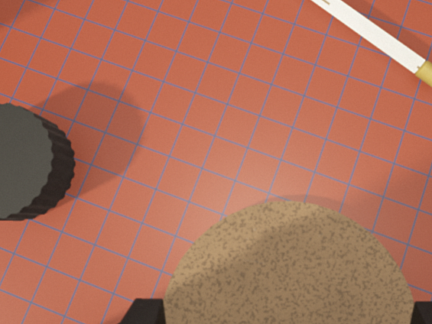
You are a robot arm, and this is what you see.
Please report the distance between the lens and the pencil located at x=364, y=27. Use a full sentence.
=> The camera is separated from the pencil located at x=364, y=27 by 0.170 m.
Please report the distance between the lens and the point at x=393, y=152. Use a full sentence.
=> The camera is separated from the point at x=393, y=152 by 0.168 m.
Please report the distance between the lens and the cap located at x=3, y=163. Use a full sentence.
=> The camera is separated from the cap located at x=3, y=163 by 0.160 m.
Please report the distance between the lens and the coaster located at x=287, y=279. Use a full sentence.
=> The camera is separated from the coaster located at x=287, y=279 by 0.161 m.
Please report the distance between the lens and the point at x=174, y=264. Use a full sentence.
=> The camera is separated from the point at x=174, y=264 by 0.169 m.
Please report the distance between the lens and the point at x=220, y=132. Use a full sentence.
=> The camera is separated from the point at x=220, y=132 by 0.176 m.
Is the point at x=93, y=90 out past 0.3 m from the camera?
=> no
